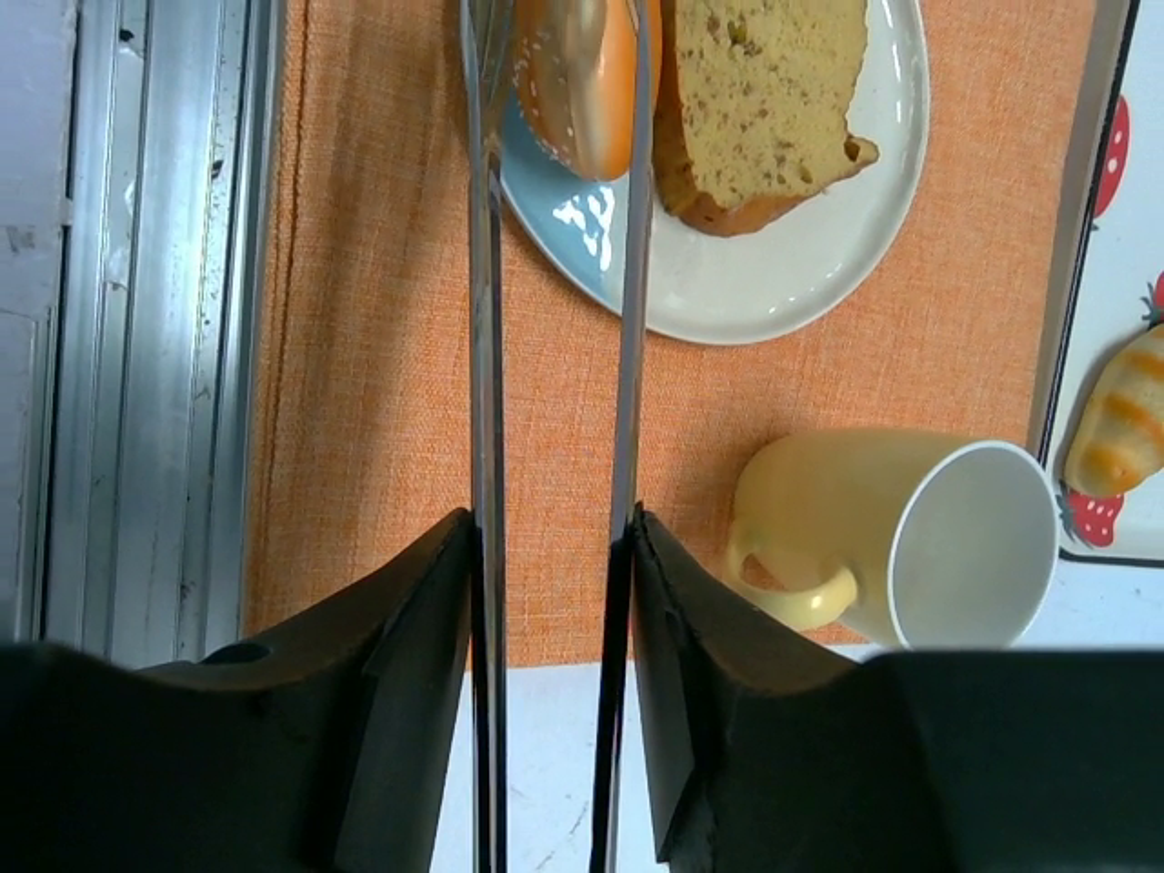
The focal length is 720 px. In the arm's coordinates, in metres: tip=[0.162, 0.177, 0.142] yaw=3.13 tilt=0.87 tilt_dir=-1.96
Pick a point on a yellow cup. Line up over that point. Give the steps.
Yellow cup: pixel (915, 537)
Spot straight below the gripper: (432, 460)
Error right in the image ≈ 0.180 m
Error up in the image ≈ -0.032 m
Image right, in the arm's axes = (cos(yaw), sin(yaw)) = (cos(3.13), sin(3.13)) = (-1.000, 0.012)
Image up, in the arm's axes = (-sin(yaw), cos(yaw)) = (-0.012, -1.000)
Move = error right * image right + error up * image up = 0.180 * (-1.000, 0.012) + (-0.032) * (-0.012, -1.000) = (-0.180, 0.034) m
Target = tip + move = (0.162, 0.177) + (-0.180, 0.034) = (-0.018, 0.211) m
Distance to move = sqrt((-0.180)^2 + 0.034^2) = 0.183 m
Lined up before moving (within 0.02 m)? 0.183 >= 0.02, so no
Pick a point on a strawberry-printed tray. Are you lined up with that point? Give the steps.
Strawberry-printed tray: pixel (1117, 295)
Spot straight below the gripper: (432, 460)
Error right in the image ≈ 0.389 m
Error up in the image ≈ 0.081 m
Image right, in the arm's axes = (cos(yaw), sin(yaw)) = (cos(3.13), sin(3.13)) = (-1.000, 0.012)
Image up, in the arm's axes = (-sin(yaw), cos(yaw)) = (-0.012, -1.000)
Move = error right * image right + error up * image up = 0.389 * (-1.000, 0.012) + 0.081 * (-0.012, -1.000) = (-0.390, -0.076) m
Target = tip + move = (0.162, 0.177) + (-0.390, -0.076) = (-0.228, 0.101) m
Distance to move = sqrt((-0.390)^2 + (-0.076)^2) = 0.397 m
Lined up (within 0.02 m)? 0.397 >= 0.02, so no
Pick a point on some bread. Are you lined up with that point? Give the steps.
Bread: pixel (575, 44)
Spot straight below the gripper: (432, 460)
Error right in the image ≈ 0.033 m
Error up in the image ≈ 0.129 m
Image right, in the arm's axes = (cos(yaw), sin(yaw)) = (cos(3.13), sin(3.13)) = (-1.000, 0.012)
Image up, in the arm's axes = (-sin(yaw), cos(yaw)) = (-0.012, -1.000)
Move = error right * image right + error up * image up = 0.033 * (-1.000, 0.012) + 0.129 * (-0.012, -1.000) = (-0.035, -0.129) m
Target = tip + move = (0.162, 0.177) + (-0.035, -0.129) = (0.127, 0.048) m
Distance to move = sqrt((-0.035)^2 + (-0.129)^2) = 0.134 m
Lined up (within 0.02 m)? 0.134 >= 0.02, so no
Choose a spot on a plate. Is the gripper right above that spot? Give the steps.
Plate: pixel (757, 286)
Spot straight below the gripper: (432, 460)
Error right in the image ≈ 0.134 m
Error up in the image ≈ 0.070 m
Image right, in the arm's axes = (cos(yaw), sin(yaw)) = (cos(3.13), sin(3.13)) = (-1.000, 0.012)
Image up, in the arm's axes = (-sin(yaw), cos(yaw)) = (-0.012, -1.000)
Move = error right * image right + error up * image up = 0.134 * (-1.000, 0.012) + 0.070 * (-0.012, -1.000) = (-0.135, -0.068) m
Target = tip + move = (0.162, 0.177) + (-0.135, -0.068) = (0.027, 0.109) m
Distance to move = sqrt((-0.135)^2 + (-0.068)^2) = 0.151 m
Lined up (within 0.02 m)? 0.151 >= 0.02, so no
